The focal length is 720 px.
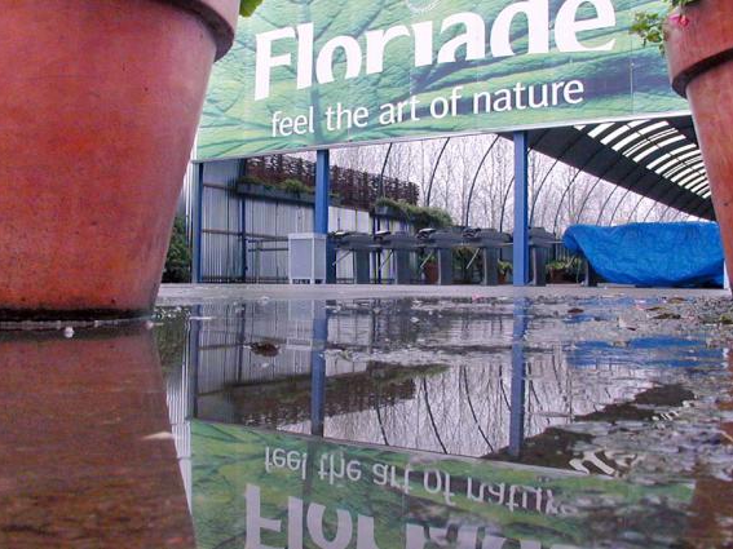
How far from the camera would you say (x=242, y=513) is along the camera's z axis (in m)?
0.52

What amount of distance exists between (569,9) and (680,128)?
182 inches

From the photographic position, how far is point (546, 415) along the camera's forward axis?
86 cm

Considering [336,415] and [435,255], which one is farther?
[435,255]

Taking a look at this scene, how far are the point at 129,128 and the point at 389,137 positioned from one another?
10.5m

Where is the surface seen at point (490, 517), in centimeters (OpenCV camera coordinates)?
(9, 17, 49)

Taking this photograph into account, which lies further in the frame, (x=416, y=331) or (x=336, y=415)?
(x=416, y=331)

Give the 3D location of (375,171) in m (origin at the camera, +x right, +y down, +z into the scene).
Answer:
(0.26, -2.92, 20.33)

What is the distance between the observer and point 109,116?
1.68 m

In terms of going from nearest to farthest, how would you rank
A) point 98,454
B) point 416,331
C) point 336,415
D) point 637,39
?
point 98,454
point 336,415
point 416,331
point 637,39

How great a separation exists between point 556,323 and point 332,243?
12.7 metres

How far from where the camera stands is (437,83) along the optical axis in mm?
11520

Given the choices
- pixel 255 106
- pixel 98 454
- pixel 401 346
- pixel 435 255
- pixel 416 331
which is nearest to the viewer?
pixel 98 454

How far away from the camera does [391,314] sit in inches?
117

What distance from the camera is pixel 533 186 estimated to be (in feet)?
60.4

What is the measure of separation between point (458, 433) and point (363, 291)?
6550 mm

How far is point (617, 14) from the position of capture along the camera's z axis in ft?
32.9

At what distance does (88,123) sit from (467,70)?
10.3 metres

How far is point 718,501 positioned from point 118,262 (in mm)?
1531

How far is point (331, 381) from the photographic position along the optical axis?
3.79 ft

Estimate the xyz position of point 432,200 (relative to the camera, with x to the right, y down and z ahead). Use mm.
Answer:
(1892, -2108, 20577)

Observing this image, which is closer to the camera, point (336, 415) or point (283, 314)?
point (336, 415)

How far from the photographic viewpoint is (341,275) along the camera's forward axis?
18406mm
